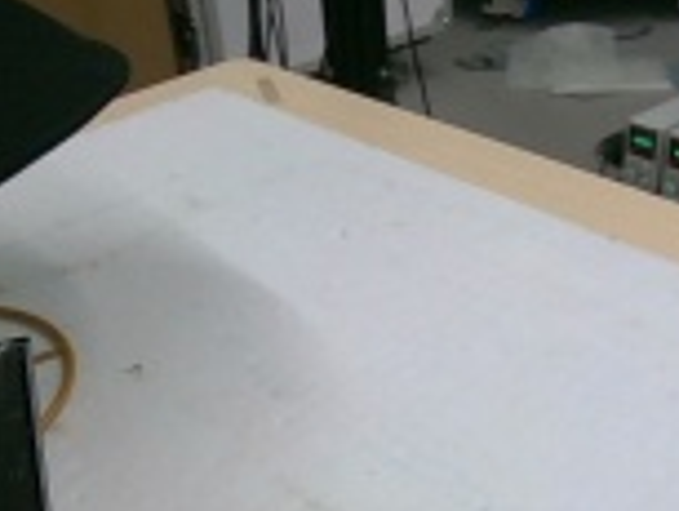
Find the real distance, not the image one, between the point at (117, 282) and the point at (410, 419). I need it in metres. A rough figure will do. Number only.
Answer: 0.21
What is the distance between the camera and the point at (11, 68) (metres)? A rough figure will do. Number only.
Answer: 0.34
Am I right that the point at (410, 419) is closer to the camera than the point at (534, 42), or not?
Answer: Yes
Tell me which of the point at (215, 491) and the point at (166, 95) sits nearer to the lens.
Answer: point at (215, 491)
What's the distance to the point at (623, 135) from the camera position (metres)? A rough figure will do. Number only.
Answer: 2.03
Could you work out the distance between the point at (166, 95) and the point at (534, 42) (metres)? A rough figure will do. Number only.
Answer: 2.22
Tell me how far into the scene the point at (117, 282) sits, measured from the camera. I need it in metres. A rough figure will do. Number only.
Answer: 0.53
